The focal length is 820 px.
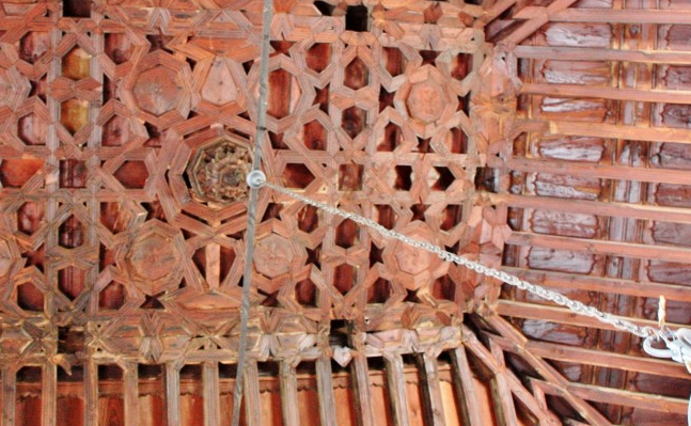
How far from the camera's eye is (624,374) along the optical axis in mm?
5574

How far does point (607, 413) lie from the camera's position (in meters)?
5.57

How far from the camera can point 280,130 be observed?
5091 millimetres

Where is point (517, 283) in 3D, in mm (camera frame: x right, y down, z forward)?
(509, 210, 2509)

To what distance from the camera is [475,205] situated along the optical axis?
5.49 meters

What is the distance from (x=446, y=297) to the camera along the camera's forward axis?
5.63 metres

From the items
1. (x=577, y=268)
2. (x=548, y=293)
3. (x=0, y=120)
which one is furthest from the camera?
(x=577, y=268)

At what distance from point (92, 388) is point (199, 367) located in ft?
2.23

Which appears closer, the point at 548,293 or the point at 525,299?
the point at 548,293

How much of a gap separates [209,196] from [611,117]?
2603mm

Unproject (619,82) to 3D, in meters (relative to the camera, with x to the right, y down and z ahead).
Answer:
(1.73, -0.82, 5.39)

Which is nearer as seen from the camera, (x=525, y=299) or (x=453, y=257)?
(x=453, y=257)

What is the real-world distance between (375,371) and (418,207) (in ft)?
3.65

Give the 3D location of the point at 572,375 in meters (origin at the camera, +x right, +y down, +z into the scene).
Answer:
(1.50, 1.08, 5.62)

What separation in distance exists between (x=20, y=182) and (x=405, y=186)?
243 centimetres

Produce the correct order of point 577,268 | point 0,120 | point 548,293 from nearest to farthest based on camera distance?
point 548,293, point 0,120, point 577,268

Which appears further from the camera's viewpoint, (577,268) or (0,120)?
(577,268)

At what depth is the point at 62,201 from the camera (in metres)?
4.83

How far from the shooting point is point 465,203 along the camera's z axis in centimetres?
546

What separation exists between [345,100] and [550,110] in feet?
4.42

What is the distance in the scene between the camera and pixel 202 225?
5.06 metres

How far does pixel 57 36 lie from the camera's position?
4716mm

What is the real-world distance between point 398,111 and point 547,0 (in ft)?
3.80
